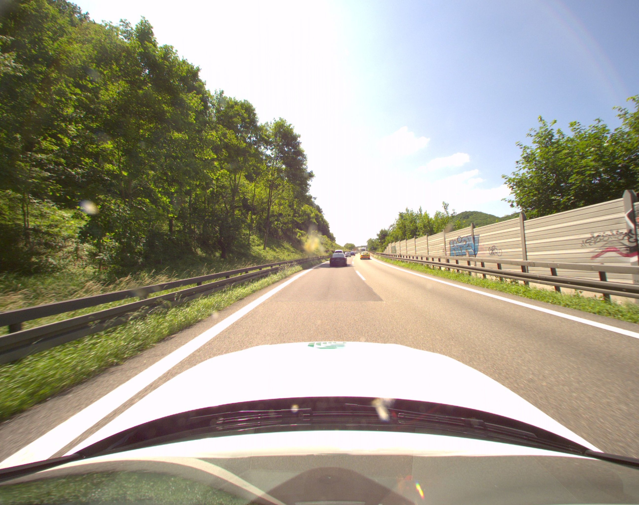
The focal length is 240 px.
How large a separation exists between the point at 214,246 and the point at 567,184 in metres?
29.1

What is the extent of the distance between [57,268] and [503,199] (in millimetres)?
22423

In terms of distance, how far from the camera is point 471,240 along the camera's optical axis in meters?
15.3

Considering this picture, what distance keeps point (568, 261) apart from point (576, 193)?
131 inches

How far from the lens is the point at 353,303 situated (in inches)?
275

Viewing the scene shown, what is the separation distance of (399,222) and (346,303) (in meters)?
31.9

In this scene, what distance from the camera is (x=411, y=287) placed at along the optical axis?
10.2 metres

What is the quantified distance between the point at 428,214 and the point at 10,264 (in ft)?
107

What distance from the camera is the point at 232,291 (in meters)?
8.02

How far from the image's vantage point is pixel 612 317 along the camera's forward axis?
566 cm

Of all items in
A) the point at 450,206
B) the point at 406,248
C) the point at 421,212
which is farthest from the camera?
the point at 421,212

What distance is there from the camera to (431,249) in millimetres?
22167

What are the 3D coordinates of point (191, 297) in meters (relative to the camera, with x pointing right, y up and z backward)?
(-3.36, -1.15, -6.05)

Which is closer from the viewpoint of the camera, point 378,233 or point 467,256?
point 467,256

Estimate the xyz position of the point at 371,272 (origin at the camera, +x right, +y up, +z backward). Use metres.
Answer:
(3.53, -1.58, -17.68)

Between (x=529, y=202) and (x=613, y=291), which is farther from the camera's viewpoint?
(x=529, y=202)

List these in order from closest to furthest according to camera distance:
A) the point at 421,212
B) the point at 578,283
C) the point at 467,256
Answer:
the point at 578,283, the point at 467,256, the point at 421,212

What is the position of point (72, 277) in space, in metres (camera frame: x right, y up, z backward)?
(-11.58, -1.20, -11.03)

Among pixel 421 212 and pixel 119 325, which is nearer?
pixel 119 325

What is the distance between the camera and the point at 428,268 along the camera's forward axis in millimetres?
18500

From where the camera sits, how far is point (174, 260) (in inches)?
772

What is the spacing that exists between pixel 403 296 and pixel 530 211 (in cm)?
1148

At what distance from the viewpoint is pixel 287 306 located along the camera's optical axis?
6844mm
